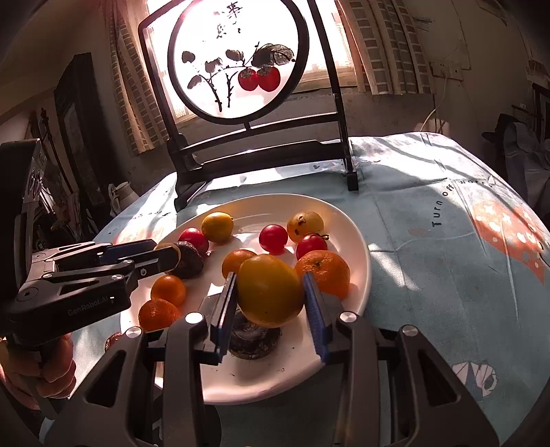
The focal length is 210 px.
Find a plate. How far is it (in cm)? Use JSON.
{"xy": [237, 381], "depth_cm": 11.9}
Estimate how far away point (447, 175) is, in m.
0.24
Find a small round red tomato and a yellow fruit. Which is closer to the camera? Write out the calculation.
Small round red tomato: pixel (274, 236), depth: about 22.2 cm
Yellow fruit: pixel (216, 227), depth: about 25.8 cm
Comparison: 22.2 < 25.8
Closer: small round red tomato
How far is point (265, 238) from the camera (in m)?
0.23
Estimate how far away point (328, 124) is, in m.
0.85
